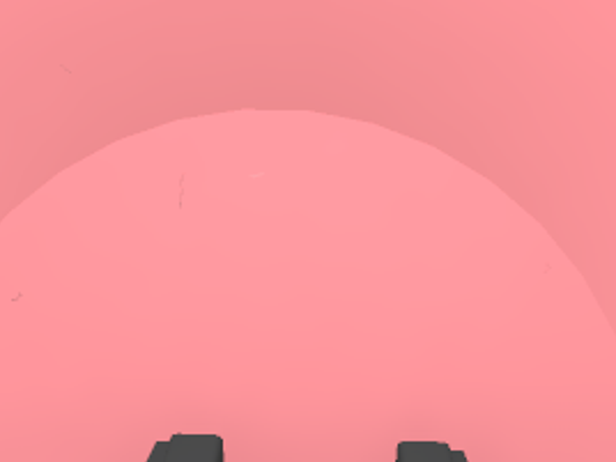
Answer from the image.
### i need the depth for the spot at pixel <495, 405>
Roughly 10.7 centimeters

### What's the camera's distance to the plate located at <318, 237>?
Roughly 10.8 centimeters

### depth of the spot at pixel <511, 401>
Roughly 10.7 centimeters

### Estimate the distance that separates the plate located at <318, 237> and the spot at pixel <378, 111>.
Roughly 2.0 centimeters

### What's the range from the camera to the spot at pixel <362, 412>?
Roughly 10.8 centimeters

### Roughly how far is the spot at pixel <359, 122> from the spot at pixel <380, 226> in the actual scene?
Roughly 1.5 centimeters

